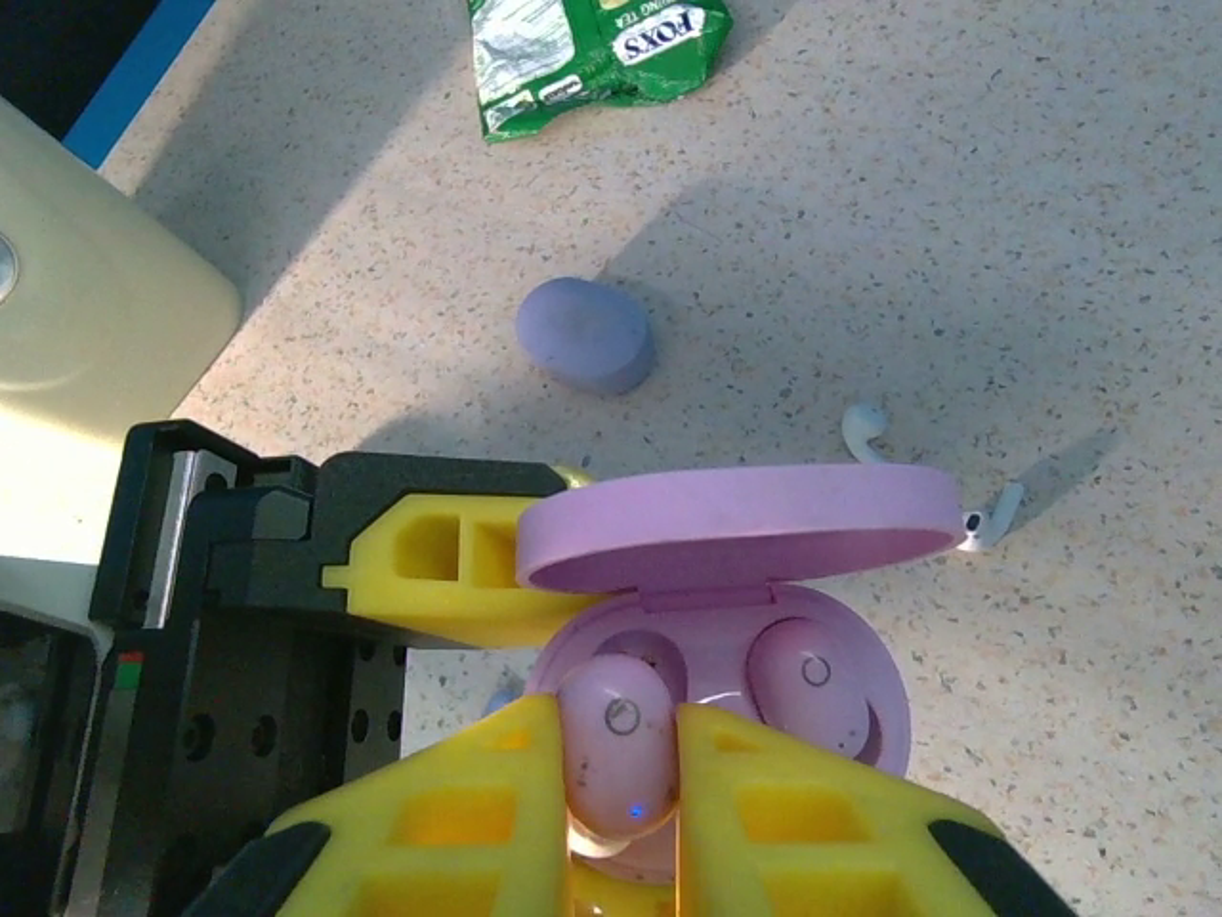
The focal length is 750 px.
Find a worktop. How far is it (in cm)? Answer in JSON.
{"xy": [955, 230], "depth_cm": 30.2}
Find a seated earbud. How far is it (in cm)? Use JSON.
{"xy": [810, 669], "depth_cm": 10.4}
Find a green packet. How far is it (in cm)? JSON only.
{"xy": [600, 46], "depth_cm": 35.8}
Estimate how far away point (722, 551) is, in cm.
9.5
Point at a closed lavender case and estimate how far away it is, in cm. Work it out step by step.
Location: (587, 335)
Edges: (516, 317), (653, 351)
Size in the image = √((653 - 516)² + (351 - 317)²) = 141 px
True size ≈ 6.0 cm
Distance = focal length · true size / size in the image = 750 · 6.0 / 141 = 31.9 cm
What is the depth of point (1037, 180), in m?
0.299
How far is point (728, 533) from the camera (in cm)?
8.0
